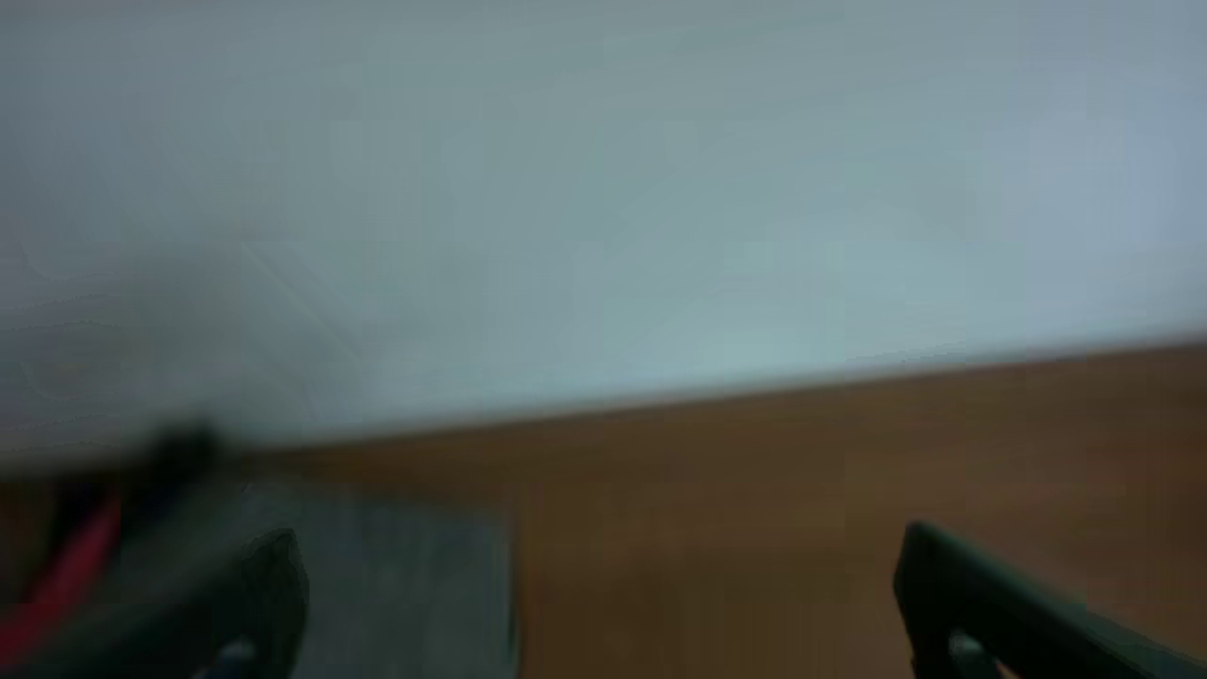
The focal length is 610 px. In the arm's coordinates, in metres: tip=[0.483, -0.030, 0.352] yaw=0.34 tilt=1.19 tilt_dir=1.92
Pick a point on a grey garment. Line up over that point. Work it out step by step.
Grey garment: at (408, 564)
Where the gripper would land: below the picture
Offset right in the picture ~ -0.152 m
Offset up in the picture ~ 0.132 m
Picture right, in the arm's axes = (cos(yaw), sin(yaw)) = (cos(0.34), sin(0.34)) = (0.943, 0.333)
Picture up, in the arm's axes = (-sin(yaw), cos(yaw)) = (-0.333, 0.943)
Move = offset right * picture right + offset up * picture up = -0.152 * (0.943, 0.333) + 0.132 * (-0.333, 0.943) = (-0.187, 0.074) m
Target = tip + move = (0.483, -0.030) + (-0.187, 0.074) = (0.296, 0.044) m
Distance to move = sqrt((-0.187)**2 + 0.074**2) = 0.201 m
Lined up before the move (within 0.02 m)? 0.201 >= 0.02, so no
